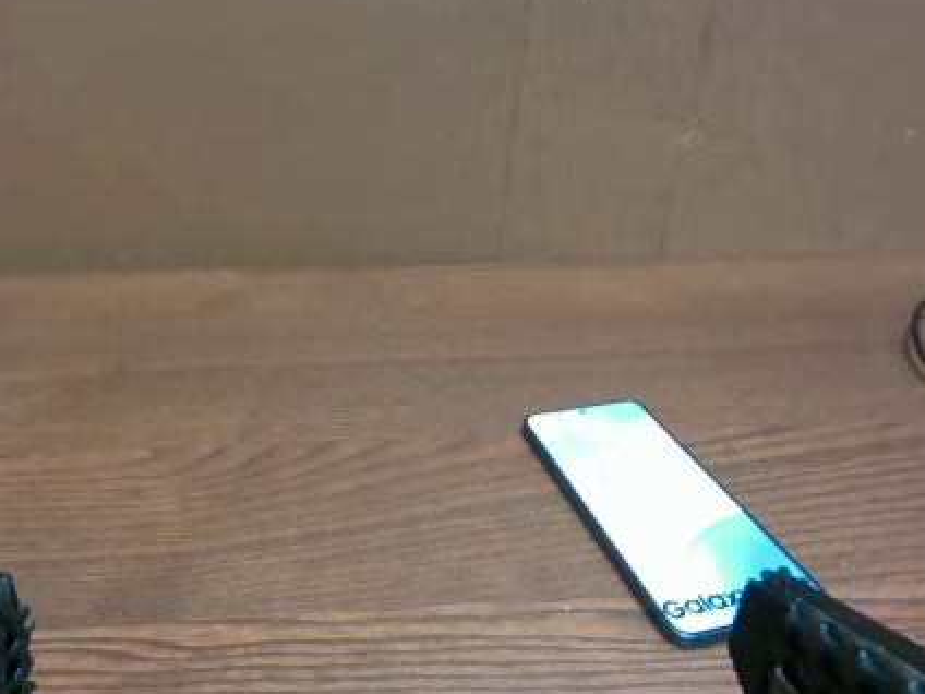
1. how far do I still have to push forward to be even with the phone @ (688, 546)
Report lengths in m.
0.181 meters
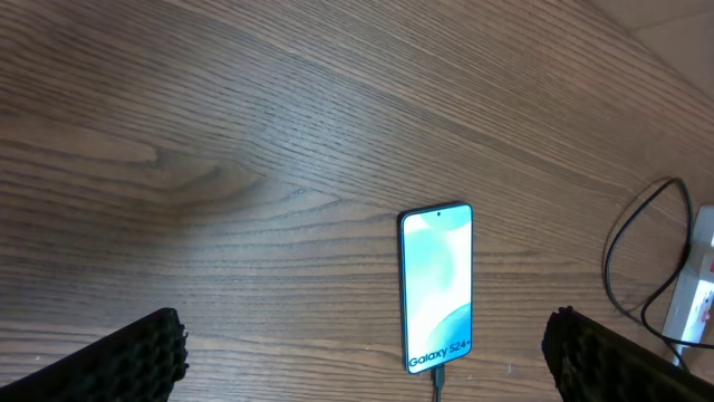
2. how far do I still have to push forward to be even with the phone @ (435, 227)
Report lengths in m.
0.205 meters
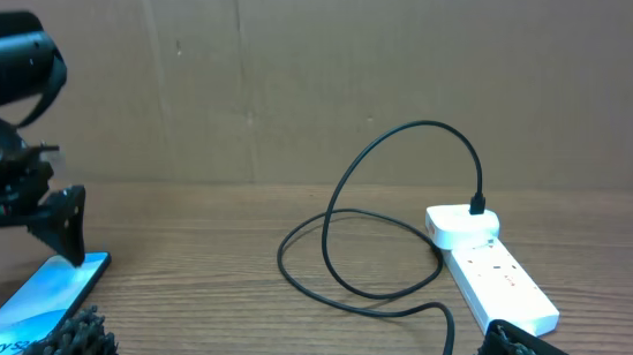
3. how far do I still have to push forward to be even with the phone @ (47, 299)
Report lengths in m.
0.229 meters
